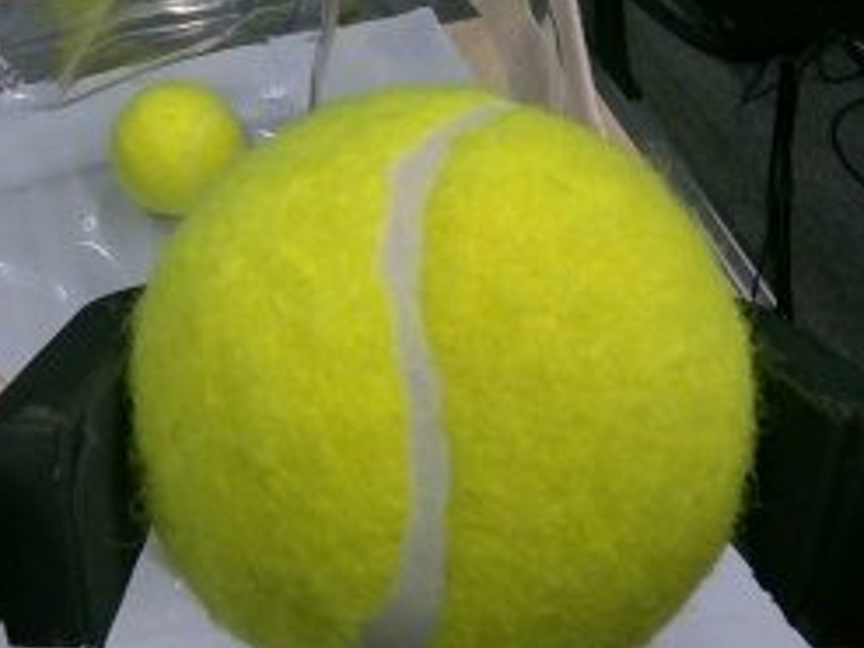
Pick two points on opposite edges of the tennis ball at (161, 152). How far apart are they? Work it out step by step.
True span: about 6.3 cm
Opposite edges: (129, 189), (215, 92)
Span in the image = sqrt((215 - 129)^2 + (189 - 92)^2) = 130 px
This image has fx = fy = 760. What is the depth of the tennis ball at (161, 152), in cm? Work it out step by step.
Depth = focal length * true span / span in the image = 760 * 6.3 / 130 = 36.8 cm
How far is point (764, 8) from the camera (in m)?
1.504
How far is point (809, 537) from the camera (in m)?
0.073
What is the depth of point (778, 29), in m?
1.499
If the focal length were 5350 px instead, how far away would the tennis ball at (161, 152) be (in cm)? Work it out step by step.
Depth = focal length * true span / span in the image = 5350 * 6.3 / 130 = 259.3 cm
